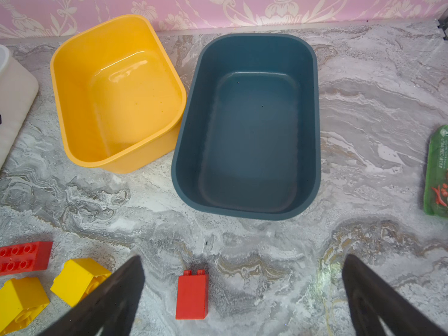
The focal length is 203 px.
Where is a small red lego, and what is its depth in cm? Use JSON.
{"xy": [192, 294], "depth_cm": 22.2}
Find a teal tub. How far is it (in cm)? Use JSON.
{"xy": [316, 116], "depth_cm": 23.5}
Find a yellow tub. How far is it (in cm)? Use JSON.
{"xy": [76, 116], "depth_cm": 29.7}
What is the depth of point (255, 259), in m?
0.244
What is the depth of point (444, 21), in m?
0.385
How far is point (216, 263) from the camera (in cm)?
24.6
